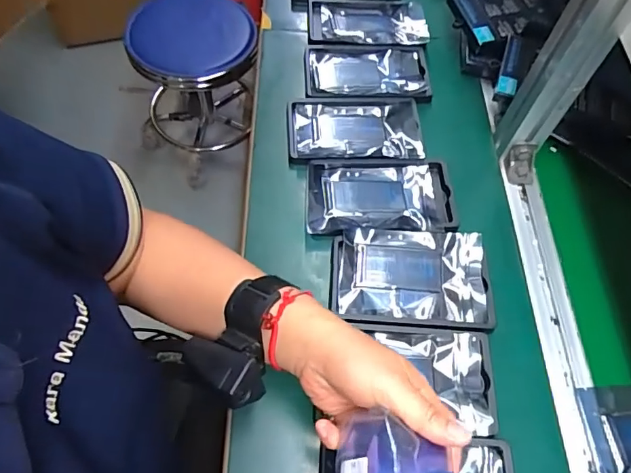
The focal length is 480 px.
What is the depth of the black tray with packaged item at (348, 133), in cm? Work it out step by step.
Edges: (288, 130), (420, 128)
Physical span ~ 16.0 cm
Span in pixels = sqrt((420 - 288)**2 + (130 - 128)**2) = 132 px
Depth = focal length * physical span / span in pixels = 480 * 16.0 / 132 = 58.2 cm
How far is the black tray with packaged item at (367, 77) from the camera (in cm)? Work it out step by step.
Edges: (305, 70), (428, 74)
Physical span ~ 16.2 cm
Span in pixels = sqrt((428 - 305)**2 + (74 - 70)**2) = 123 px
Depth = focal length * physical span / span in pixels = 480 * 16.2 / 123 = 63.2 cm
